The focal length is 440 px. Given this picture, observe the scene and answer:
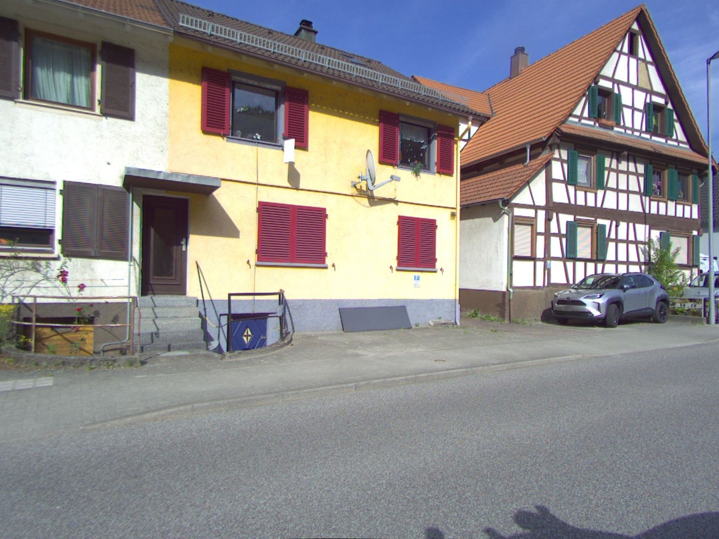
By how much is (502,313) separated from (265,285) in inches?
323

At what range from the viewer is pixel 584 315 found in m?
13.2

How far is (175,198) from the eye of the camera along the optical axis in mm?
8898

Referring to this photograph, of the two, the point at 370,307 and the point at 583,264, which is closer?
the point at 370,307

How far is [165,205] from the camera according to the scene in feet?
28.8

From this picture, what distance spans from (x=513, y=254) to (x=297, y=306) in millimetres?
8048

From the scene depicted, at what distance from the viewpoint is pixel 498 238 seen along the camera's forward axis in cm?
1454

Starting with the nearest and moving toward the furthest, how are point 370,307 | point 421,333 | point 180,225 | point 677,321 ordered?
point 180,225 < point 421,333 < point 370,307 < point 677,321

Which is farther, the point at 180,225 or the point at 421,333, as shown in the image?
the point at 421,333

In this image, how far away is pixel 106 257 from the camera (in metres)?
7.97

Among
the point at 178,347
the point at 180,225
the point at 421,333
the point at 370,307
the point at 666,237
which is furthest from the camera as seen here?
the point at 666,237

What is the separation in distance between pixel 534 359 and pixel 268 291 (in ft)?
17.8

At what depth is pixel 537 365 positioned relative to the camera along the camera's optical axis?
7.47 metres

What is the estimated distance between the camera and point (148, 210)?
28.3 feet

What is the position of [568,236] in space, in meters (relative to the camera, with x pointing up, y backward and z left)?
(1.12, -15.81, -7.28)

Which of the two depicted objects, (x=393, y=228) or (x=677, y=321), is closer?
(x=393, y=228)

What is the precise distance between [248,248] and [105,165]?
9.95 feet

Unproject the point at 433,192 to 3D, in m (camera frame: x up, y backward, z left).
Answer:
(2.01, -12.13, -2.00)

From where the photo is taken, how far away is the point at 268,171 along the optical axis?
31.8 feet

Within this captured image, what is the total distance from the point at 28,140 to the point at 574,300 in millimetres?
13852

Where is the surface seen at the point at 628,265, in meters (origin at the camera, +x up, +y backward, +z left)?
(0.13, -17.46, -10.28)

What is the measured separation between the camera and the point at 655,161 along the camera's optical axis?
59.5 ft

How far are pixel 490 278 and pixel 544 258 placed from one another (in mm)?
2136
